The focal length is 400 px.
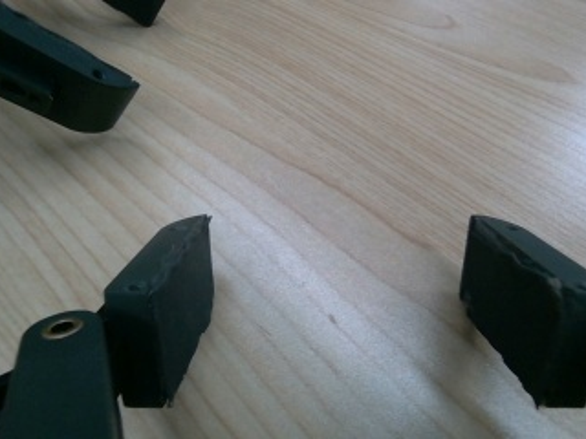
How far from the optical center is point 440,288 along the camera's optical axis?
0.350 feet

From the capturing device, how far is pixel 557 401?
0.214 ft

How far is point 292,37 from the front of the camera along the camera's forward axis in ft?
0.531

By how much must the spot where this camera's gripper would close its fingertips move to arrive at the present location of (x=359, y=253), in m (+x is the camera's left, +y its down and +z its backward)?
(-0.007, 0.003, -0.001)

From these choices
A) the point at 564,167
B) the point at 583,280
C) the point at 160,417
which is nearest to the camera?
the point at 583,280

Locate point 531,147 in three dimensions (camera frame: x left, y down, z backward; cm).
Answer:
(-8.0, -2.4, -13.0)

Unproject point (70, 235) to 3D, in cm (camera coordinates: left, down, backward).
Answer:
(6.6, 0.5, -11.9)

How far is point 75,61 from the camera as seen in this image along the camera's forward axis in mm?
115

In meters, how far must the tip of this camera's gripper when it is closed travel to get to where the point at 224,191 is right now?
0.039

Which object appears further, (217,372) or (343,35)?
(343,35)

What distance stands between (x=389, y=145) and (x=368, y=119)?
1.3 centimetres

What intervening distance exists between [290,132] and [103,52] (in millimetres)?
87

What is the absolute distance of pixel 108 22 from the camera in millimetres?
171

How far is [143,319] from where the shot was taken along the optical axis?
6.4 cm

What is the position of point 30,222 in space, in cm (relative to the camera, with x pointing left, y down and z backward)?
(7.9, 0.1, -12.2)

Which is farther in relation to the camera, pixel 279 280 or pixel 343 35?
pixel 343 35

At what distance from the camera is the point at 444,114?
138 millimetres

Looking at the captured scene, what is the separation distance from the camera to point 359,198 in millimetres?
122

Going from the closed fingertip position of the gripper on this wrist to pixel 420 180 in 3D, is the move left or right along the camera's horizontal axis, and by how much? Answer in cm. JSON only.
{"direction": "right", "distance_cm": 2.8}

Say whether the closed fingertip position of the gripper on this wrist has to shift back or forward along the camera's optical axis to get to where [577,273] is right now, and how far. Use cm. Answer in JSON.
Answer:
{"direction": "back", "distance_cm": 4.8}

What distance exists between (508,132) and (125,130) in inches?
5.19

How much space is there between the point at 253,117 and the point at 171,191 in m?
0.039

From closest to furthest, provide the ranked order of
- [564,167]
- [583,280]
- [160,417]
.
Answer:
[583,280]
[160,417]
[564,167]

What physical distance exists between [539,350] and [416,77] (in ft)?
0.367

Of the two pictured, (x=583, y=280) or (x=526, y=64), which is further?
(x=526, y=64)

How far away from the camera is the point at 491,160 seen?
128 millimetres

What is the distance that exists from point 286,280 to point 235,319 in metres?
0.017
